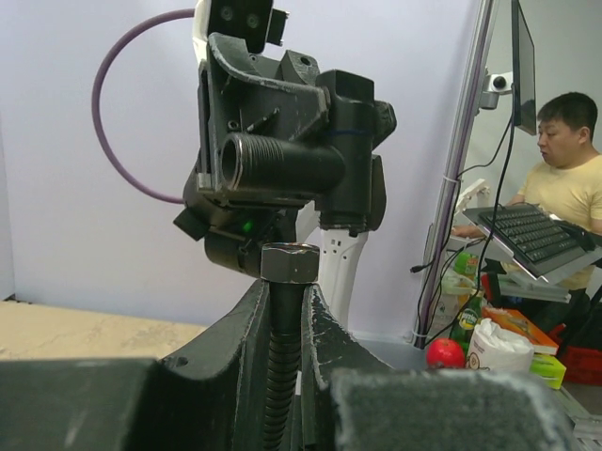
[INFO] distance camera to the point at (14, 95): 81.9 cm.
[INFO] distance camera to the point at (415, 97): 79.4 cm.
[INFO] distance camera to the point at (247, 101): 19.6 cm.
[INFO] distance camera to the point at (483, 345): 73.3 cm.
